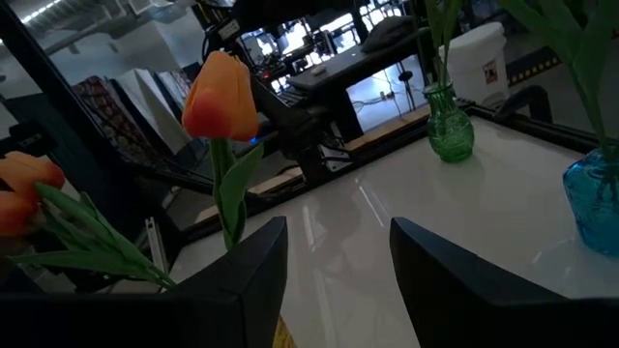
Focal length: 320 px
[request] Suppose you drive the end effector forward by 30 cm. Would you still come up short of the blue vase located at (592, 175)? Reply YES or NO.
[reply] NO.
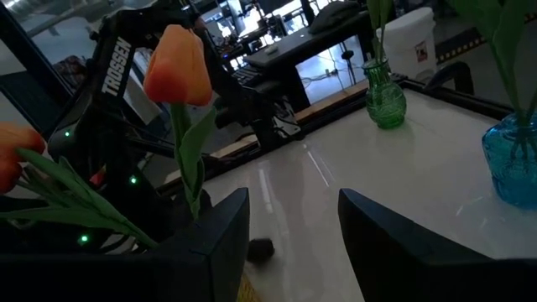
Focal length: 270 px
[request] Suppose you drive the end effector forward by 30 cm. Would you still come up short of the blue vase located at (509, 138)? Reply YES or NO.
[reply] NO.
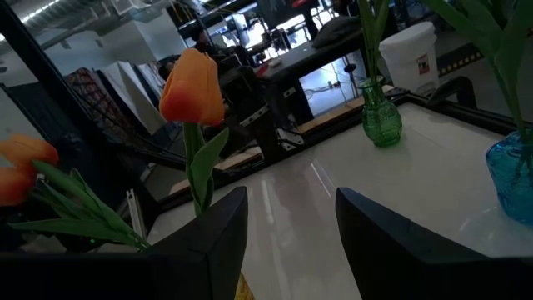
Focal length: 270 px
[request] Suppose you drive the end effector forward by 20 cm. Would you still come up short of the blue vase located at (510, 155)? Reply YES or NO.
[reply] NO.
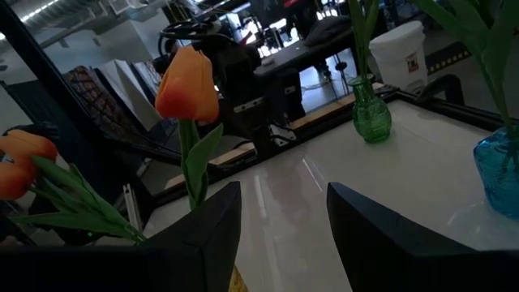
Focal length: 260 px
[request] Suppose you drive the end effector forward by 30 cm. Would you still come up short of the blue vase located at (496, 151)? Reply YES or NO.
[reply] NO.
